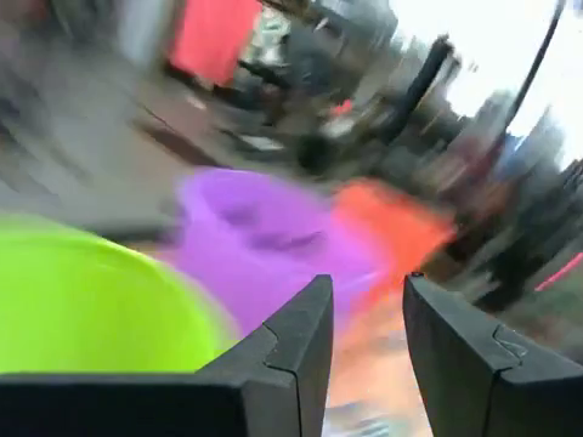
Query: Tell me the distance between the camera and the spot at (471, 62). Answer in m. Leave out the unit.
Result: 2.94
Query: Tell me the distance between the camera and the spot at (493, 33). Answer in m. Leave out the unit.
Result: 2.86
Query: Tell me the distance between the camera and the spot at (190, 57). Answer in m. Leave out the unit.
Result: 4.10
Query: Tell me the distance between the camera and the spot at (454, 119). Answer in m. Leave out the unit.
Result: 3.02
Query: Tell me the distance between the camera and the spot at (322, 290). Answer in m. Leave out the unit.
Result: 0.09
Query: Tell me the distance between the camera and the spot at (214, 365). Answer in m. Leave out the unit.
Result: 0.06
